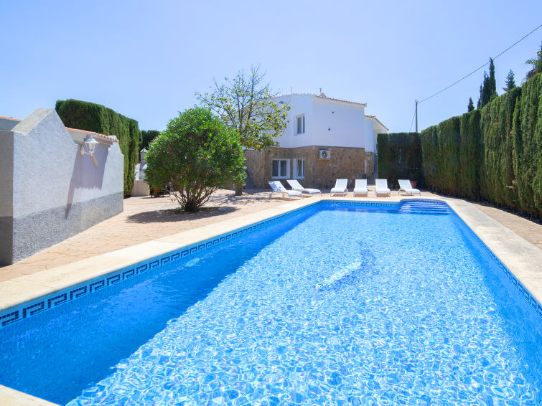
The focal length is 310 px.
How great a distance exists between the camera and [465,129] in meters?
14.1

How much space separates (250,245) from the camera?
703 cm

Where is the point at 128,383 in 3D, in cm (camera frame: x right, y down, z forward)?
(-117, 149, 259)

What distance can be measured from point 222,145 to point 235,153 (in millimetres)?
542

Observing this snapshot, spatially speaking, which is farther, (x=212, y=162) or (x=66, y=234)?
(x=212, y=162)

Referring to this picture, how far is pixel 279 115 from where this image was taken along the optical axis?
17.2 m

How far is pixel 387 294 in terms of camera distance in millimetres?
4336

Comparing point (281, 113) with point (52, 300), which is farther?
point (281, 113)

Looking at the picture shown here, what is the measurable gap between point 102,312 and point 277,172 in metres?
19.7

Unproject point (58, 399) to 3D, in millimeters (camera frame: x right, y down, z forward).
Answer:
(-1608, 1486, 2367)

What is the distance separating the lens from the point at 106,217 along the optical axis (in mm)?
8883

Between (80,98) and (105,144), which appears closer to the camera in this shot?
(105,144)

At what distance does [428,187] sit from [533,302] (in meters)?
17.9

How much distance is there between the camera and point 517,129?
9.21 m

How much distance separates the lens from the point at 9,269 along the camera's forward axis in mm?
4355

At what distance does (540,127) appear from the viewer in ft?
25.2

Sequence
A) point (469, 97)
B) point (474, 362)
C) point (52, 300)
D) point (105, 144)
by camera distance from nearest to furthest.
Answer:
point (474, 362) < point (52, 300) < point (105, 144) < point (469, 97)

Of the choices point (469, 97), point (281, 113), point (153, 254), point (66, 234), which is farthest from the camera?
point (469, 97)

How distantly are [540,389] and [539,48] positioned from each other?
28.1 metres

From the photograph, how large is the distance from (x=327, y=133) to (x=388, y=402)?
67.0ft

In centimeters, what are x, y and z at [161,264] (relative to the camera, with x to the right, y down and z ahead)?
(-178, 99, 507)

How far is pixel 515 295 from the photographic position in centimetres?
385

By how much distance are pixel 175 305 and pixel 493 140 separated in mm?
12159
